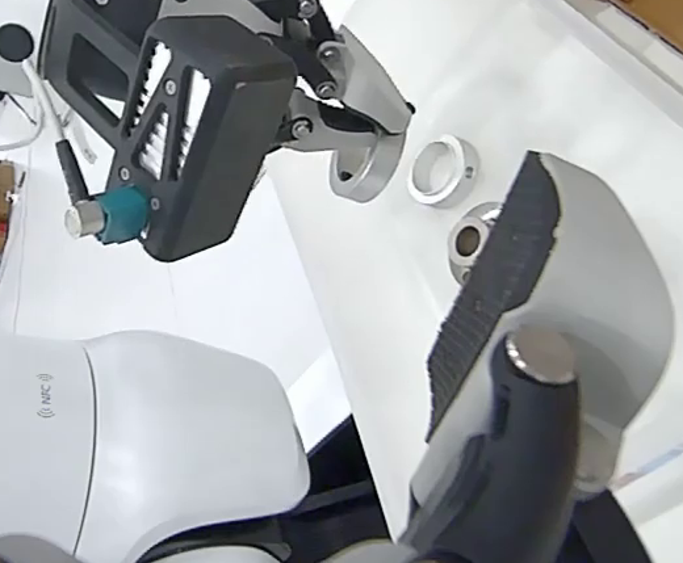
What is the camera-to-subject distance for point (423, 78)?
18.18 inches

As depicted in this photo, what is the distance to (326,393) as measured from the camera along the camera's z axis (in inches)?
39.69

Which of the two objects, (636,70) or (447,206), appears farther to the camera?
(447,206)

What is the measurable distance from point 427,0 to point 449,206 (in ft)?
0.451

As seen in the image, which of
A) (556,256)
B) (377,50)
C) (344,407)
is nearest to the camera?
(556,256)

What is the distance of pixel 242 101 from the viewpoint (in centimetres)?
15.3

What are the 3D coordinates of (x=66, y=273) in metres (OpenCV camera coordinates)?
(-1.624, -0.024, 3.519)

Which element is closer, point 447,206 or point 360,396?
point 360,396

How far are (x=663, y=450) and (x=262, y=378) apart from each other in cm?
35.8

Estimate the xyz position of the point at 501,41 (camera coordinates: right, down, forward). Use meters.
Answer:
(0.105, -0.159, 0.424)

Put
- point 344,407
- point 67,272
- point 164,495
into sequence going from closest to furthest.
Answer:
point 164,495 → point 344,407 → point 67,272

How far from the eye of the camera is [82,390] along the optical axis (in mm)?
482

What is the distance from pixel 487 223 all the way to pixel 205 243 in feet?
0.762

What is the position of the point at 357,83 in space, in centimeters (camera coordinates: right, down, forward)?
(0.6, -8.0, 25.4)

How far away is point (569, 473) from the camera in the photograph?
78mm

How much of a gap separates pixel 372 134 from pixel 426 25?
7.26 inches

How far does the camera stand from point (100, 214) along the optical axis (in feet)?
0.548

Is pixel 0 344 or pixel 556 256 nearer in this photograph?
pixel 556 256

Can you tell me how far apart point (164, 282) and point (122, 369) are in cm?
203.5

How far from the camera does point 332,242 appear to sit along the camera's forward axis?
421mm

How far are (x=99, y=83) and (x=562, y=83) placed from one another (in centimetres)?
28.4

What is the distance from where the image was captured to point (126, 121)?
0.170m

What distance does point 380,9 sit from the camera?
40.0cm
